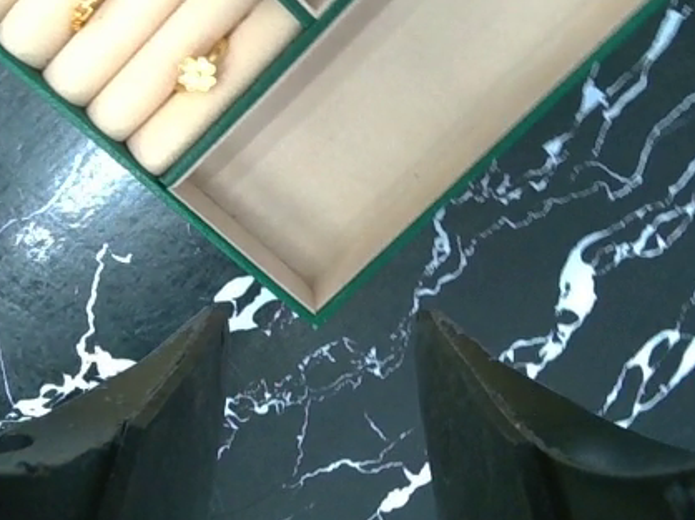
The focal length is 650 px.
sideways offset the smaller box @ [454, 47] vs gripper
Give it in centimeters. right: 4.3
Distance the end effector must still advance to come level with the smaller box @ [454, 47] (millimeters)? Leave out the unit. 98
